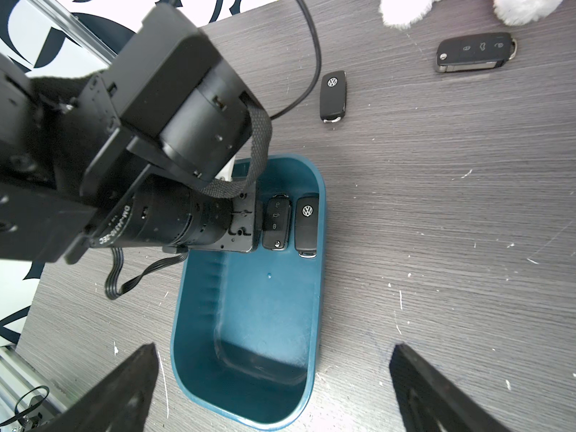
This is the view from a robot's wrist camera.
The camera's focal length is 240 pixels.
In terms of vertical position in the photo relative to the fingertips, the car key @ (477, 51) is further up.
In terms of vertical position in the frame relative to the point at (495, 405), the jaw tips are further up.
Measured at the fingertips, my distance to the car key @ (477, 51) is 13 inches.
